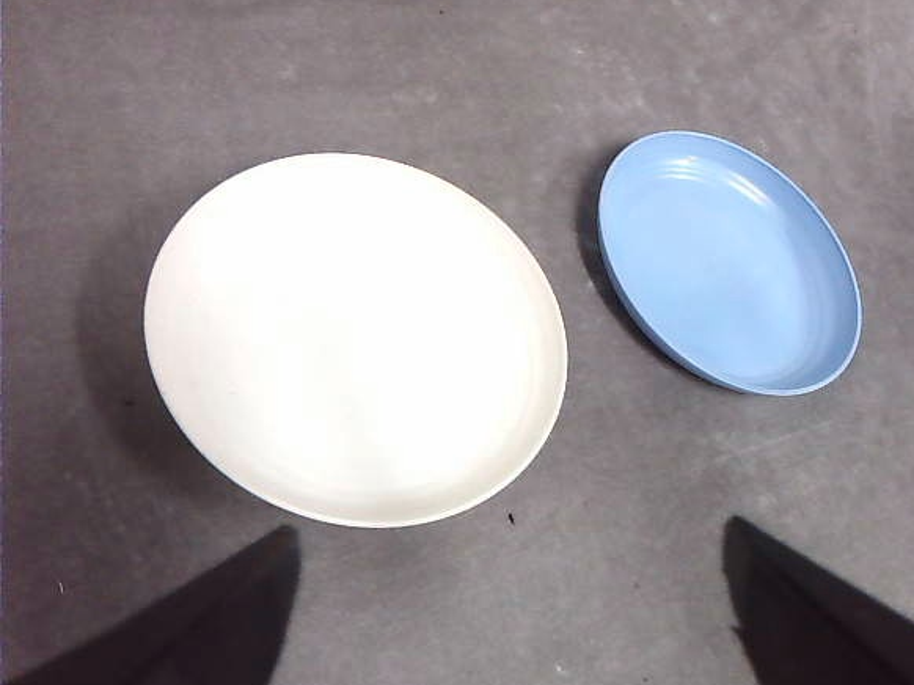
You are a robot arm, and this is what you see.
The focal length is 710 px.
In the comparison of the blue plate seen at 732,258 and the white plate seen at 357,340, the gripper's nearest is the white plate.
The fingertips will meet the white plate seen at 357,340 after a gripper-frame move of 83 mm left, 44 mm down and 247 mm forward.
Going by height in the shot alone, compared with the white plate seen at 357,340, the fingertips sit lower.
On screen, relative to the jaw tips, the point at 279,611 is lower.
